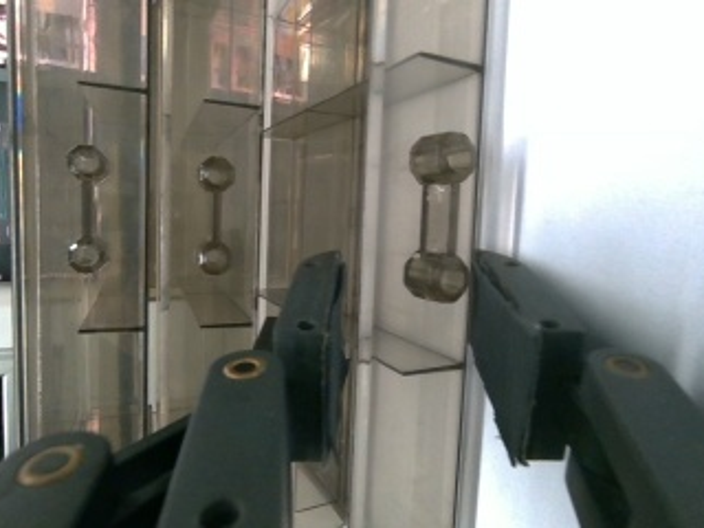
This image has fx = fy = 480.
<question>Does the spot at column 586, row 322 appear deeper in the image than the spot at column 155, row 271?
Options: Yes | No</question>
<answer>No</answer>
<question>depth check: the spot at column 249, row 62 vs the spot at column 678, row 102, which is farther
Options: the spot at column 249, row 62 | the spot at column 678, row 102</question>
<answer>the spot at column 249, row 62</answer>
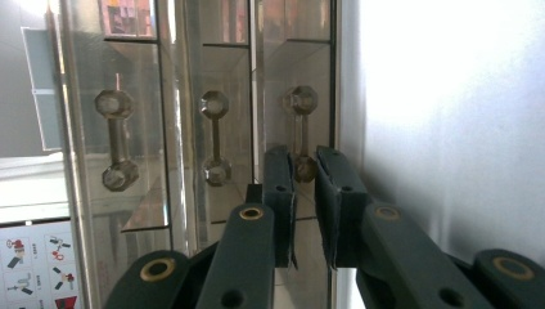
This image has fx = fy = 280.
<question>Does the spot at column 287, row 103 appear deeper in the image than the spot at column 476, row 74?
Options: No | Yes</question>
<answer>Yes</answer>
